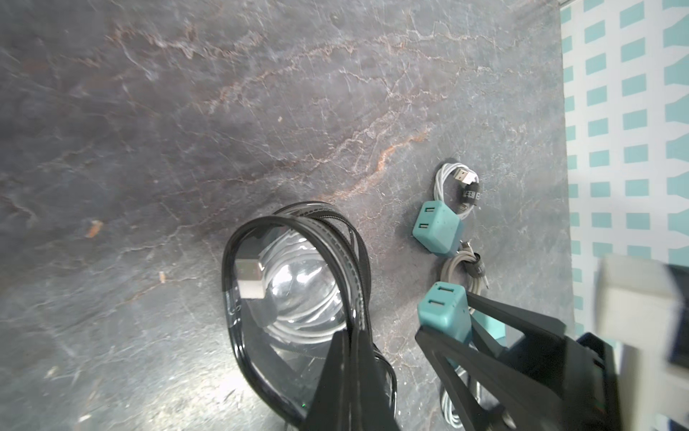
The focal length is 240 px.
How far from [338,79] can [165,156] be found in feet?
0.46

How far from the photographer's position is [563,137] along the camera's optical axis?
497 millimetres

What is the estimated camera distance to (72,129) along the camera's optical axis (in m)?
0.12

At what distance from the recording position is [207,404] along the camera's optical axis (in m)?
0.15

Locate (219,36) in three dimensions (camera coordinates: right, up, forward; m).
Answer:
(-0.084, 0.106, 0.158)

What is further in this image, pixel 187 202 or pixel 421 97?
pixel 421 97

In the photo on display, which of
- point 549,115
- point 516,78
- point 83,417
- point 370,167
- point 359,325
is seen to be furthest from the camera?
point 549,115

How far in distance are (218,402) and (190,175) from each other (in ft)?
0.45

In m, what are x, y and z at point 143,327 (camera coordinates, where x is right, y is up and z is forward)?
(-0.116, -0.063, 0.136)

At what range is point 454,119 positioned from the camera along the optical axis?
0.966ft

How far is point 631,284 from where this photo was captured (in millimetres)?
102

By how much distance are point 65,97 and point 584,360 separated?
12.62 inches

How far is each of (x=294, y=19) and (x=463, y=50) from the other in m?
0.23

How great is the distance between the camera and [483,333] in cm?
20.3

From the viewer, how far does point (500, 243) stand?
352 millimetres

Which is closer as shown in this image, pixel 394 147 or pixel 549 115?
pixel 394 147

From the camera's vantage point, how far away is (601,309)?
0.355 feet

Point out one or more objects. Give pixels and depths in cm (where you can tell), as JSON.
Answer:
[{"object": "tabletop", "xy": [185, 112], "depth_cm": 14.7}, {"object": "clear pouch", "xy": [294, 276]}]
